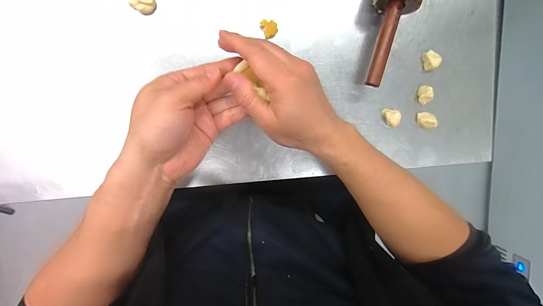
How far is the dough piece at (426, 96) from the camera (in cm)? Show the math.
Endpoints: (425, 84), (425, 104)
True size ≈ 3.0 cm
Size in pixels = 104 - 84 = 20 px
Focal length ≈ 260 px
Depth = focal length * true size / size in pixels = 260 * 3.0 / 20 = 39.0 cm
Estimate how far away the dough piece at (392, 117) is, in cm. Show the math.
Endpoints: (381, 115), (401, 115)
True size ≈ 3.0 cm
Size in pixels = 401 - 381 = 20 px
Depth = focal length * true size / size in pixels = 260 * 3.0 / 20 = 39.0 cm
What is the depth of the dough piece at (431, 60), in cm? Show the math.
Endpoints: (421, 60), (442, 60)
True size ≈ 3.1 cm
Size in pixels = 442 - 421 = 21 px
Depth = focal length * true size / size in pixels = 260 * 3.1 / 21 = 38.4 cm
